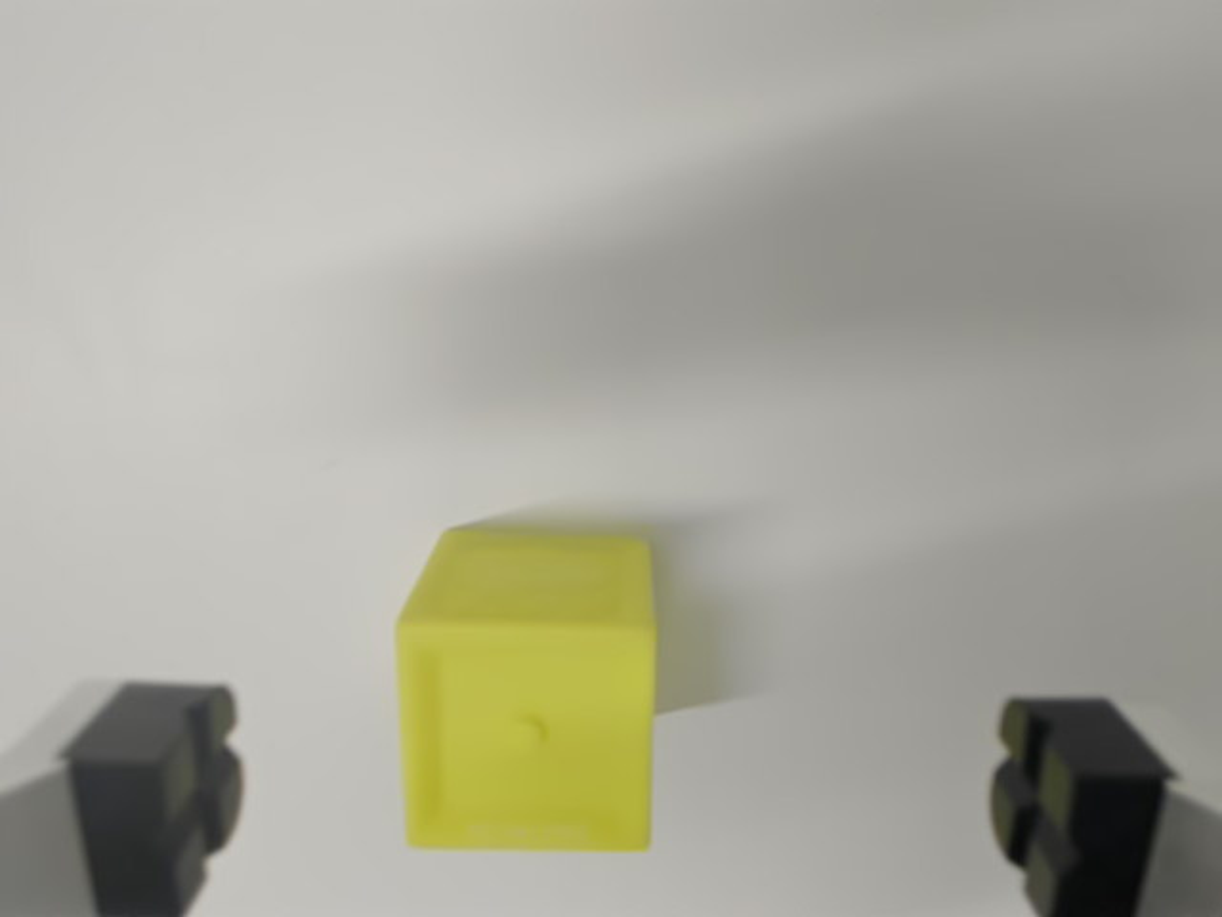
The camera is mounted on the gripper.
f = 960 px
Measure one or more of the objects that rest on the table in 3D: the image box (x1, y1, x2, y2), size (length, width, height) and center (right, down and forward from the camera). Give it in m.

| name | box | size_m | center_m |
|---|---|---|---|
| yellow cube | [397, 529, 657, 850] | [0.053, 0.051, 0.055] | [-0.016, 0.050, 0.226] |

